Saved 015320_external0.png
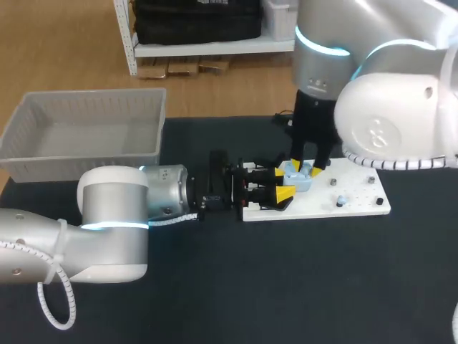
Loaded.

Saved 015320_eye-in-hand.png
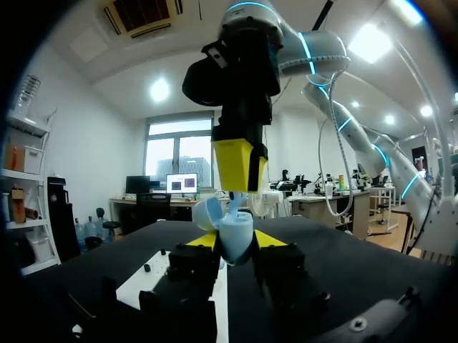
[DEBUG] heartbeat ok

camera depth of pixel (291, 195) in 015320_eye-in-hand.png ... 5.6 ft.
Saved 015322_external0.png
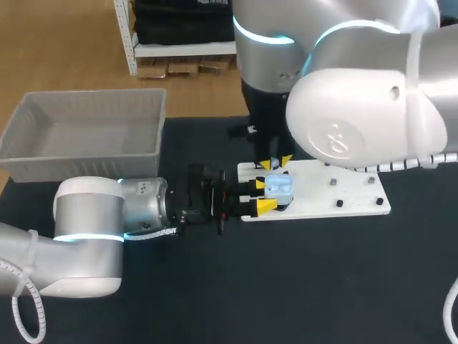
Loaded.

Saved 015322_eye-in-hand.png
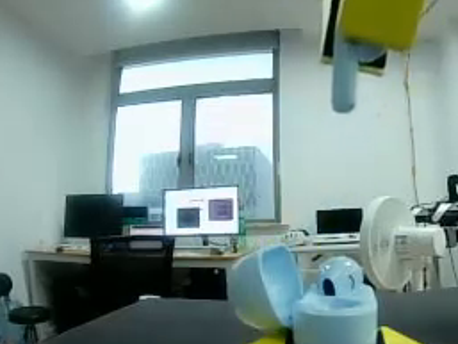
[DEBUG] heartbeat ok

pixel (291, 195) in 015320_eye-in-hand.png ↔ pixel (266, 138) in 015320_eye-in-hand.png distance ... 4.9 ft.
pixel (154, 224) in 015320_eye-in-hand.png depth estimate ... 1.8 ft.
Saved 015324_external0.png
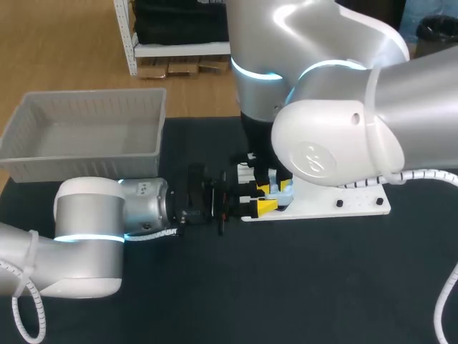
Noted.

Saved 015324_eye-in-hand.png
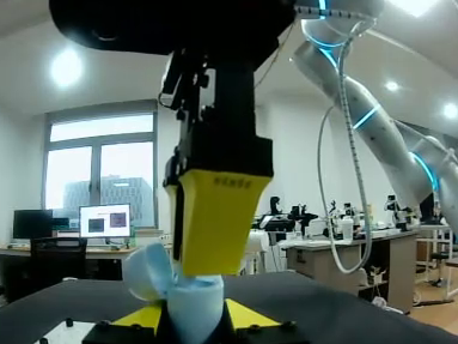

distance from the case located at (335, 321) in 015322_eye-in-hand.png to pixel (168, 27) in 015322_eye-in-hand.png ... 10.2 ft.
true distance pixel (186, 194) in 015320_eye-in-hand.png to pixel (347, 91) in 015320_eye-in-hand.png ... 10.6 ft.
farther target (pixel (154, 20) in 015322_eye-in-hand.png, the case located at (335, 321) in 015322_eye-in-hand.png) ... Pixel (154, 20) in 015322_eye-in-hand.png.
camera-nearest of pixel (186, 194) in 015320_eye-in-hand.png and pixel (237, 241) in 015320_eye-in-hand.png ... Pixel (237, 241) in 015320_eye-in-hand.png.
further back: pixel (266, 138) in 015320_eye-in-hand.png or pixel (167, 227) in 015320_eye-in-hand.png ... Pixel (266, 138) in 015320_eye-in-hand.png.
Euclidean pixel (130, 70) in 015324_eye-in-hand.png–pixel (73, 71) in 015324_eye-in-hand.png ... 1.9 ft.
